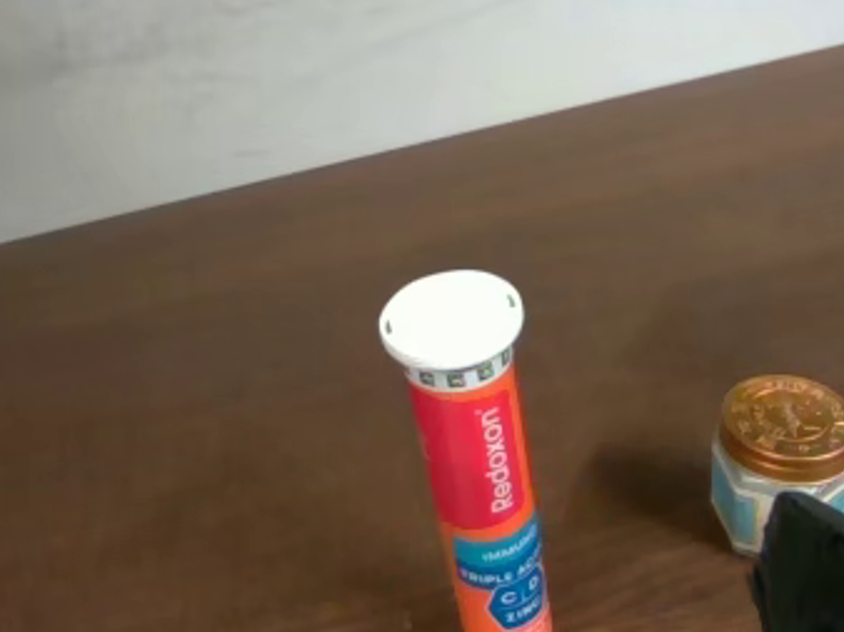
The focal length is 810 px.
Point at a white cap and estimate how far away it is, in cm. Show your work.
Pixel: (453, 316)
Edges: (380, 319), (523, 319)
Apparent size = 523 − 380 = 143 px
Real size ≈ 3.2 cm
Depth = focal length × real size / apparent size = 810 × 3.2 / 143 = 18.1 cm
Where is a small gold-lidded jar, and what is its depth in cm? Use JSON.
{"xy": [785, 448], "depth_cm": 24.0}
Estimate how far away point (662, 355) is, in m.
0.365
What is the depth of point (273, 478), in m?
0.349
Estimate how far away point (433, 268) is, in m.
0.471
